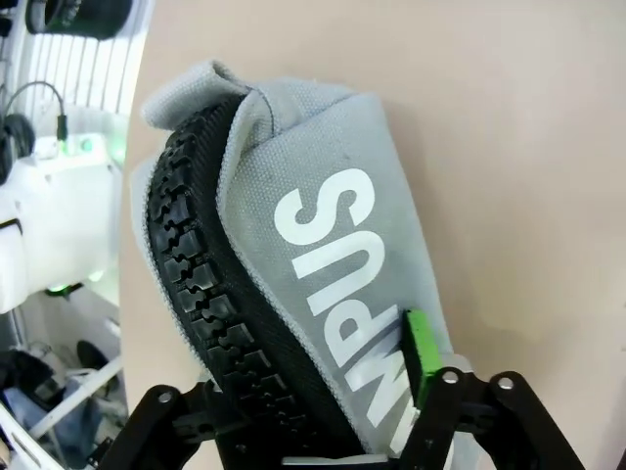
1. which of the spot at pixel x=145, y=455 and the spot at pixel x=422, y=81 does the camera see from farther away
[a] the spot at pixel x=145, y=455
[b] the spot at pixel x=422, y=81
b
2. Work out how far the spot at pixel x=90, y=367 is from the camera's viewpoint.
[a] 599.9 centimetres
[b] 392.2 centimetres
[c] 256.4 centimetres
[d] 167.6 centimetres
d
3. What depth does the camera see the spot at pixel x=211, y=344 at?
[a] 1.7 centimetres
[b] 17.4 centimetres
[c] 3.7 centimetres
[d] 8.0 centimetres
d
4. How far does the spot at pixel x=344, y=43 lie from the point of view of this shot?
[a] 6.6 centimetres
[b] 26.2 centimetres
[c] 13.1 centimetres
c
5. The spot at pixel x=539, y=42 and the spot at pixel x=330, y=388: which one is nearer to the camera?
[a] the spot at pixel x=539, y=42
[b] the spot at pixel x=330, y=388
b
6. Tell me how far it is between the spot at pixel x=539, y=42 and the spot at pixel x=211, y=344.
[a] 15.6 centimetres
[b] 33.4 centimetres
a
